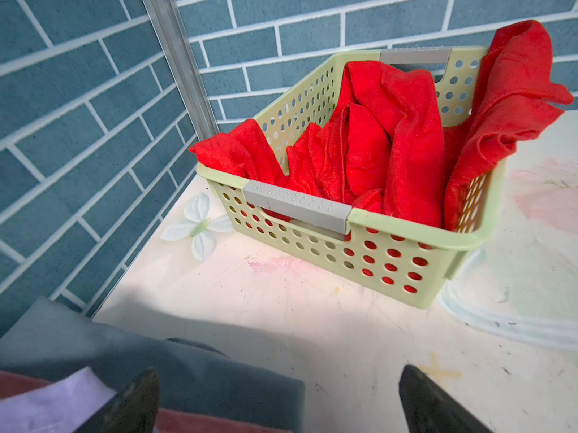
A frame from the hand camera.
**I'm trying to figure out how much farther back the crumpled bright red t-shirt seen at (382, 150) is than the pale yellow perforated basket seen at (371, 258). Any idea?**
0.070 metres

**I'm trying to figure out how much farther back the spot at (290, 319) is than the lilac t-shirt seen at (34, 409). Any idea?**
0.086 metres

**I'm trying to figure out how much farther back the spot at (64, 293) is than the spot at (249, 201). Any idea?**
0.064 metres

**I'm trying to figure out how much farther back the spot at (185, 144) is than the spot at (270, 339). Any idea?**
0.251 metres

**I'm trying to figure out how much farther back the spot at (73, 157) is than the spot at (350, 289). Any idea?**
0.055 metres

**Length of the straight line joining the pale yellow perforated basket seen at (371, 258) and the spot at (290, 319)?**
0.078 metres

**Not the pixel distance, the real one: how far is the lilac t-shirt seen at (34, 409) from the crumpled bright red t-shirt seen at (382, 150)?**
0.291 metres

